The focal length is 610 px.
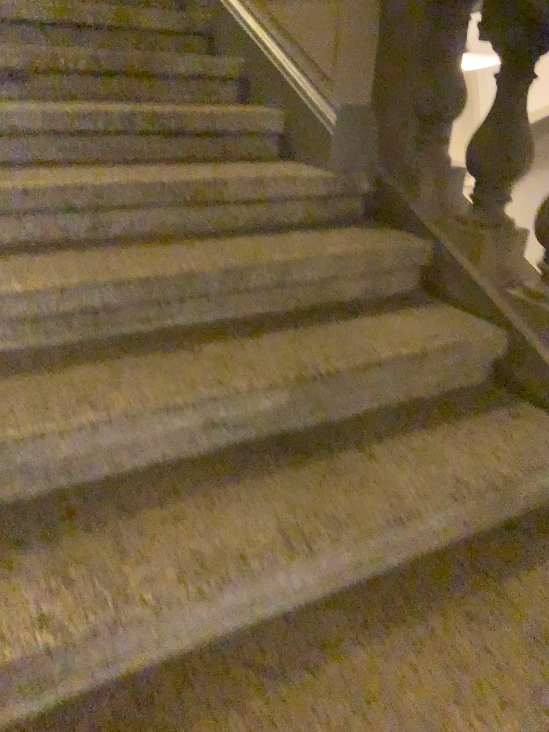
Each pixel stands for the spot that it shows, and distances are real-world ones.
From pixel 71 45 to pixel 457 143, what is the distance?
51.3 inches

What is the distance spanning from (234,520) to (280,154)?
4.87ft

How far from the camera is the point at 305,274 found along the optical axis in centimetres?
166

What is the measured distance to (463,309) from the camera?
1721mm

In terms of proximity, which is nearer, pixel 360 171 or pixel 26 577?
pixel 26 577

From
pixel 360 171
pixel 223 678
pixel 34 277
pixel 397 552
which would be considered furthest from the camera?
pixel 360 171

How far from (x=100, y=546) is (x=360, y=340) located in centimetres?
75

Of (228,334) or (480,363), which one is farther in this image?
(480,363)

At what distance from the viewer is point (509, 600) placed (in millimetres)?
1154

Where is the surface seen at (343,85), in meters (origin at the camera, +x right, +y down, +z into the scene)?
(0.22, -0.86, 1.93)

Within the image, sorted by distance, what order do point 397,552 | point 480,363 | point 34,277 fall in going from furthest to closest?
point 480,363
point 34,277
point 397,552

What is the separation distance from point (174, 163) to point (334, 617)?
133 cm

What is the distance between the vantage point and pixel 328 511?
3.71 ft

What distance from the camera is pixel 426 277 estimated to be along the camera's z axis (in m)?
1.79

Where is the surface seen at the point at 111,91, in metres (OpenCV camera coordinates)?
(-0.54, -0.89, 2.03)

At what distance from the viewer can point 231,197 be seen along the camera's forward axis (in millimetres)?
1813

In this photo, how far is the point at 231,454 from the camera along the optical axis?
129 cm

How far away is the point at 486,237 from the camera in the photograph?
1726mm

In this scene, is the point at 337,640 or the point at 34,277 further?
the point at 34,277

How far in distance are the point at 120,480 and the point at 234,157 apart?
1.19 metres

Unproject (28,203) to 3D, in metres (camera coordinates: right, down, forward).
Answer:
(-0.62, -0.39, 1.55)

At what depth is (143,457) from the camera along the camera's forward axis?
1.26m

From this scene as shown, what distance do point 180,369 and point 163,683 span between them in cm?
59
